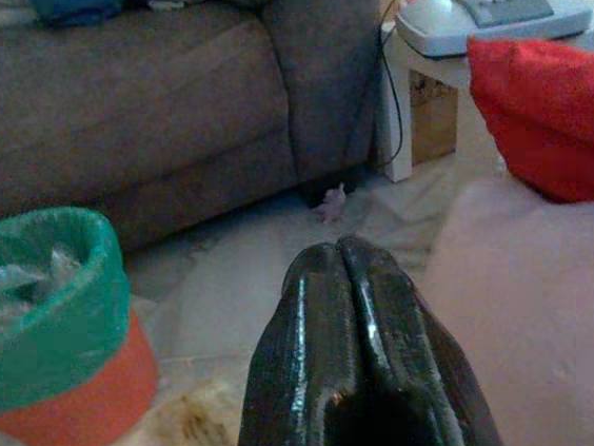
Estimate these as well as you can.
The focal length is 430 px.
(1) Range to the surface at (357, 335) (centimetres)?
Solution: Roughly 6 cm
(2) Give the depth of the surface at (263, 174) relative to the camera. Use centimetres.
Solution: Roughly 88 cm
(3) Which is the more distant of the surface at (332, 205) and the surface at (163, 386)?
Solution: The surface at (332, 205)
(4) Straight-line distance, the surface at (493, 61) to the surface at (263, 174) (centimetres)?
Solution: Roughly 54 cm
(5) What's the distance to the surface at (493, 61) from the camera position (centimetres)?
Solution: Roughly 41 cm
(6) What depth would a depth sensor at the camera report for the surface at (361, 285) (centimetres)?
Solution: Roughly 7 cm
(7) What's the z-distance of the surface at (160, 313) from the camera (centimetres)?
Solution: Roughly 82 cm
